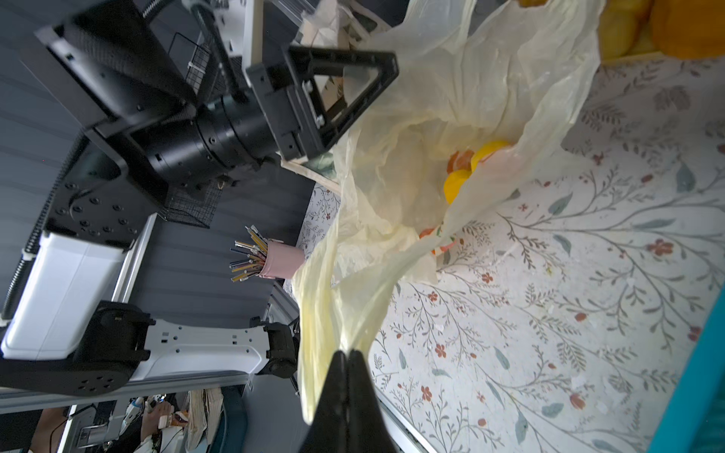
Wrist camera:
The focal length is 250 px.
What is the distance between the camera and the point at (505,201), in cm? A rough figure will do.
36 centimetres

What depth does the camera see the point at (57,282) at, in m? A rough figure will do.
0.24 metres

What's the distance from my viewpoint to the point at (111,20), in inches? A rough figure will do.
6 inches

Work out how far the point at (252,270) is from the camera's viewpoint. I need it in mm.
640 millimetres

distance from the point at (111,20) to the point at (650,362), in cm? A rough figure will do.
49 centimetres

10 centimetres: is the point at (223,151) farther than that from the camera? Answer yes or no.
yes

